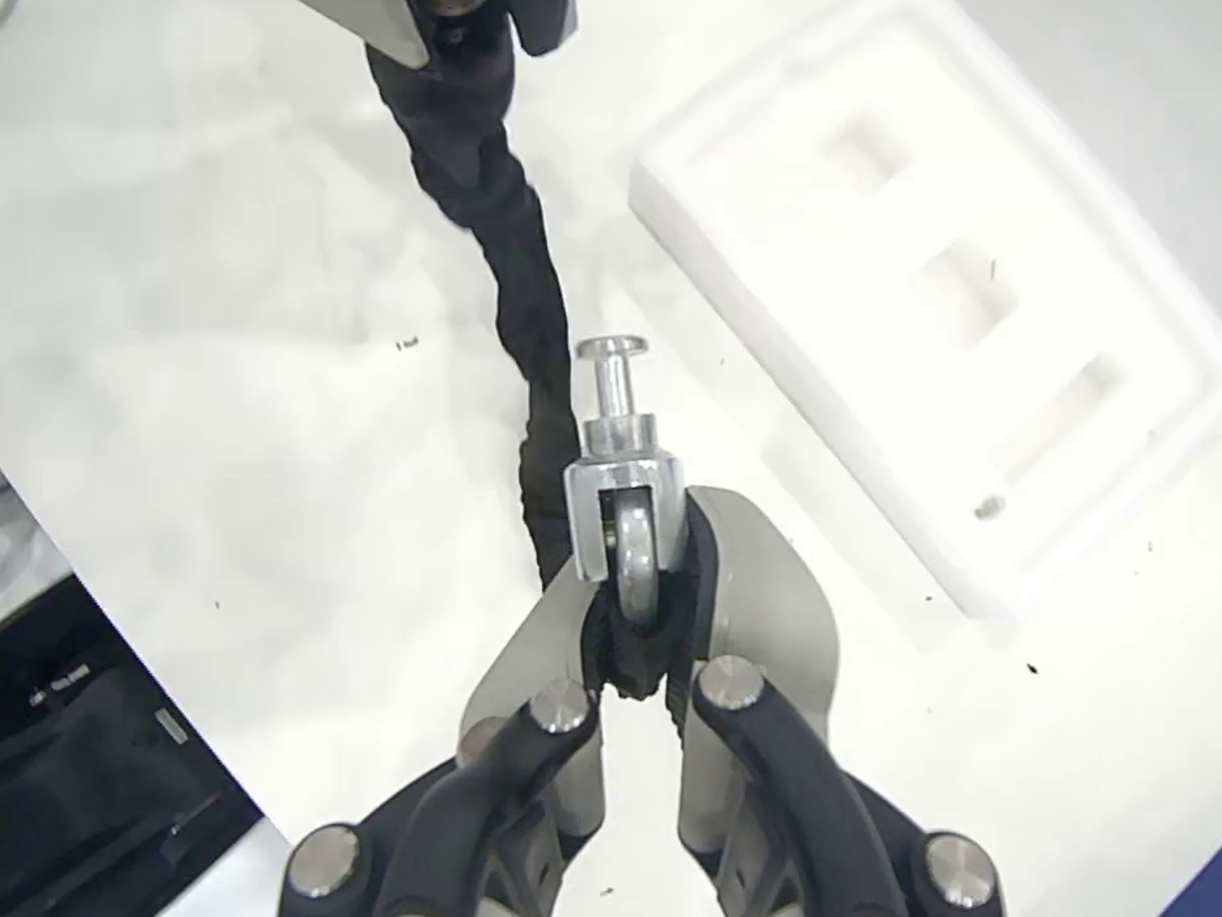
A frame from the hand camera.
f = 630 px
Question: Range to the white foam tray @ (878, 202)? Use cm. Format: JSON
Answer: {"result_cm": 32.2}

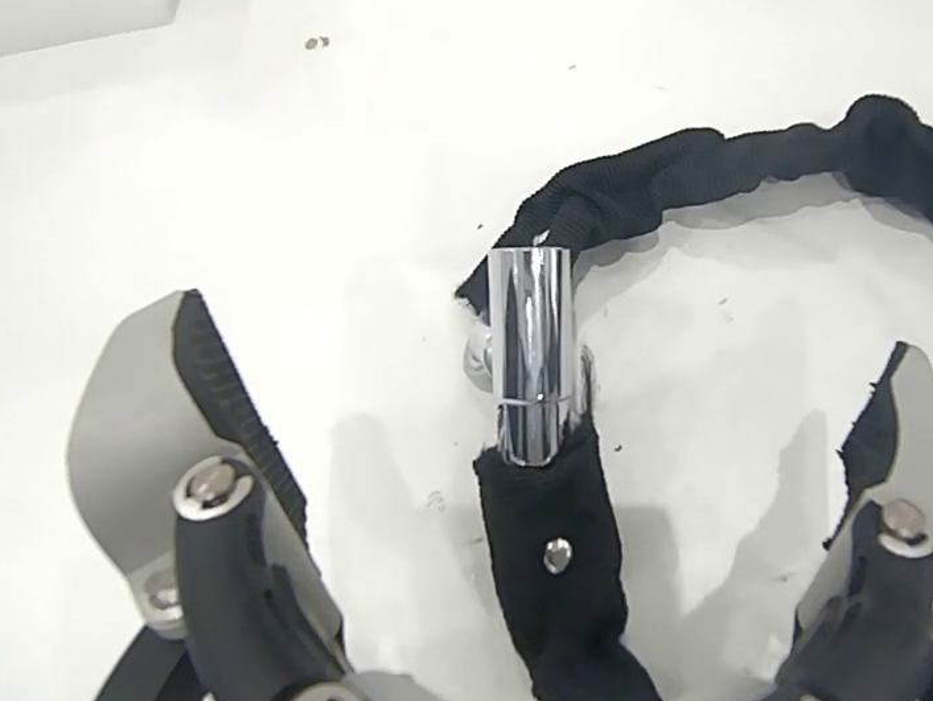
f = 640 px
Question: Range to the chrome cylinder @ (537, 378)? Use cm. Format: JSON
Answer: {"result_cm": 13.4}

